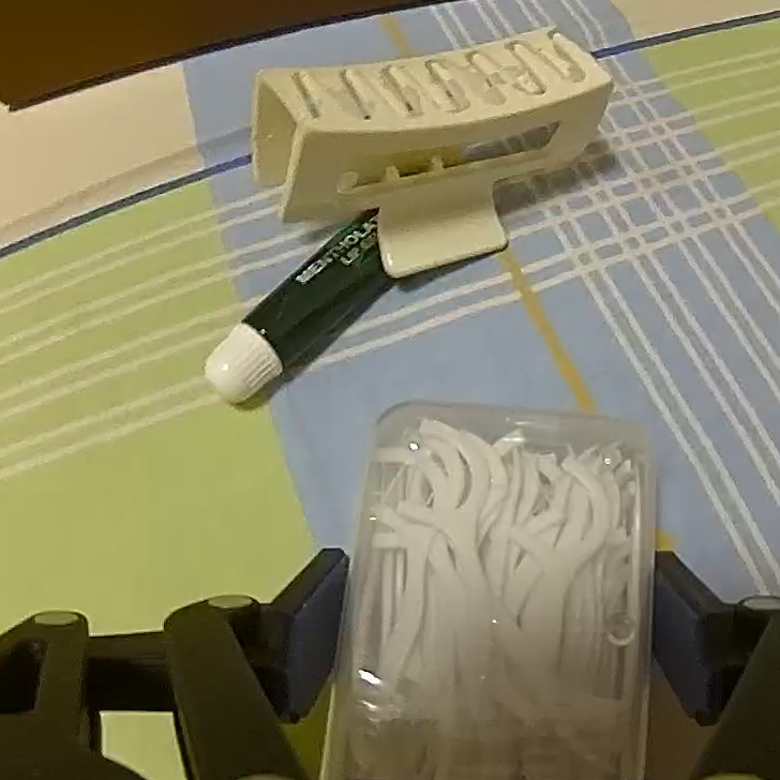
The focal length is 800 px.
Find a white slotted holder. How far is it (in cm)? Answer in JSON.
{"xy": [360, 136], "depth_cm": 15.8}
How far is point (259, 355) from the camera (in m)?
0.18
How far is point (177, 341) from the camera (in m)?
0.19
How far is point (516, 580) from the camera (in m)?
0.14
